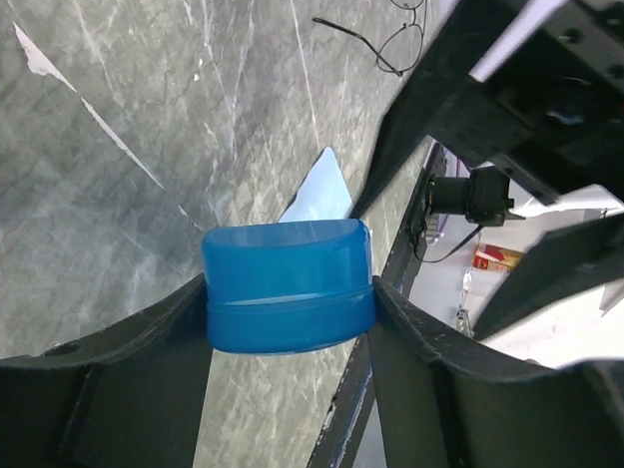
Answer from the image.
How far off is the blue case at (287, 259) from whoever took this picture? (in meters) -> Approximately 0.101 m.
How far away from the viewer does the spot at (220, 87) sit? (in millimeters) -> About 266 mm.
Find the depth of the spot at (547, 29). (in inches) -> Its depth is about 5.7 in.
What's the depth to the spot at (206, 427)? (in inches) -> 11.2 in, roughly.
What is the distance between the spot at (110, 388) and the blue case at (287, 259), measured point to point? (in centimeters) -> Estimated: 4.9 cm.
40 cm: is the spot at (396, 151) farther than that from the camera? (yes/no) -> No.
